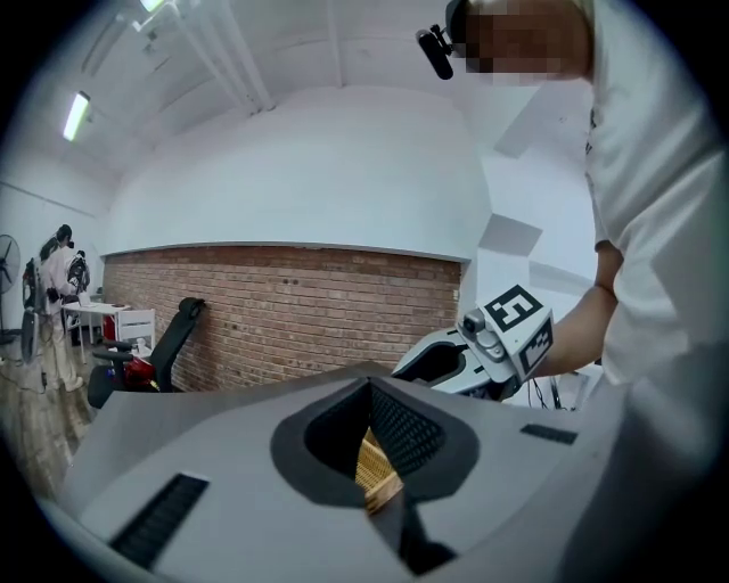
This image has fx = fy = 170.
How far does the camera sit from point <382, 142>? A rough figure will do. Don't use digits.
Thirty-eight inches
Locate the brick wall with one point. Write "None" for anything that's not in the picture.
<286, 308>
